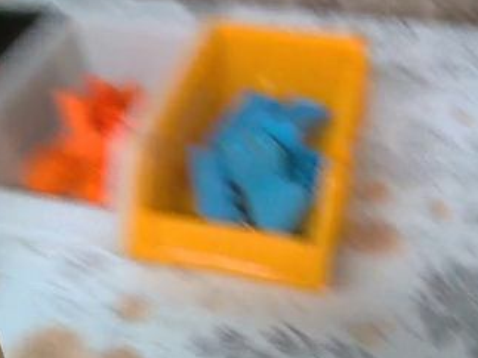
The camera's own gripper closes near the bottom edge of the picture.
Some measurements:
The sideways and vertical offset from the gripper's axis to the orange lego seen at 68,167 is 14.7 centimeters to the left and 12.2 centimeters down.
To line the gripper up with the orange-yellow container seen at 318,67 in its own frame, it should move 2.7 centimeters to the right and 6.5 centimeters down.
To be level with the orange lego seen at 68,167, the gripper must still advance 28.1 centimeters.
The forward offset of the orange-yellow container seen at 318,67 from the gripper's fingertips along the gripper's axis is 32.5 centimeters.
